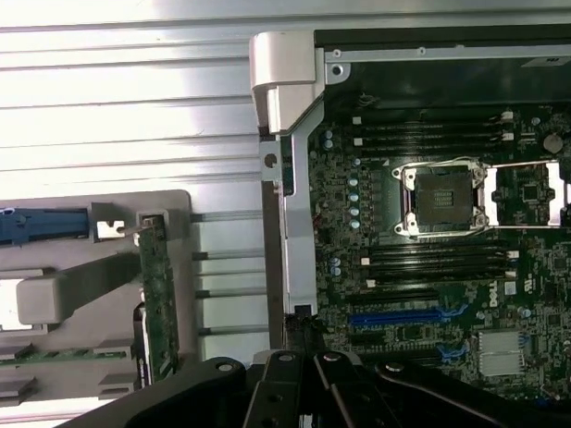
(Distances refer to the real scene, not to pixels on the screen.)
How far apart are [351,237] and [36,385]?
0.35 meters

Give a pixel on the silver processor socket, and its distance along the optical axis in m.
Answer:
[443,196], 0.362 m

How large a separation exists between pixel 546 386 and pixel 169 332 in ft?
1.27

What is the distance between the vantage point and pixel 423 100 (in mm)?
339

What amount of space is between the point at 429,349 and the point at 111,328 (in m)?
0.33

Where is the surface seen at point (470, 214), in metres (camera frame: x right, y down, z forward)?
(0.185, 0.001, 0.363)

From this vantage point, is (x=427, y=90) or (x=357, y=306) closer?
(x=427, y=90)

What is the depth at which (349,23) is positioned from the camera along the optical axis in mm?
375

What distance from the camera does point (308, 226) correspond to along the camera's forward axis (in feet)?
0.71

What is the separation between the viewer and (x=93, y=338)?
14.57 inches

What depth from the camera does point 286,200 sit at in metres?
0.23

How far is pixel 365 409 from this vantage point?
0.08 meters

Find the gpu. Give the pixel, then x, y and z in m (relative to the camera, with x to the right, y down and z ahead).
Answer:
(159, 297), at (-0.111, 0.073, 0.319)

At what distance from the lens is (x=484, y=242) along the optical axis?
36.5 centimetres

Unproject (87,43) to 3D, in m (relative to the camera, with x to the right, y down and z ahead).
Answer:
(-0.203, -0.175, 0.372)

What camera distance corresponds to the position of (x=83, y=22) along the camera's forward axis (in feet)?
1.22

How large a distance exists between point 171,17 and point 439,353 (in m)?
0.44

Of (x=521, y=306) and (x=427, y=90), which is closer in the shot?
(x=427, y=90)

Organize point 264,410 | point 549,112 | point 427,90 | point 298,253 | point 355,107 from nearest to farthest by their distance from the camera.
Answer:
point 264,410, point 298,253, point 427,90, point 355,107, point 549,112
